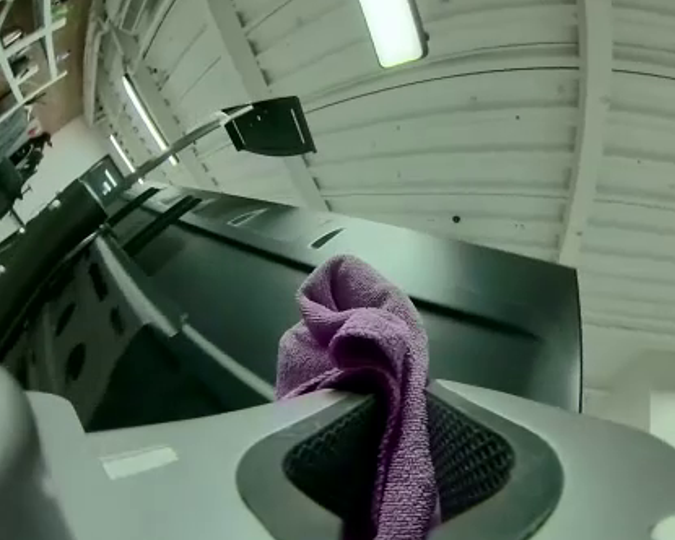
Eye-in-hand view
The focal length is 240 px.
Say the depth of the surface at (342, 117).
About 1.52 meters from the camera.

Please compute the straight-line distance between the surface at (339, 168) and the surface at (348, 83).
Close to 0.69 meters.

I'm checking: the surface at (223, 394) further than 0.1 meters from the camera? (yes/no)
Yes.

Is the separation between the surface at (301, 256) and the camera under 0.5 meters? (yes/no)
Yes.

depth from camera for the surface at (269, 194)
Its depth is about 2.77 meters.

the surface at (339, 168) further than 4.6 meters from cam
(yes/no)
No.

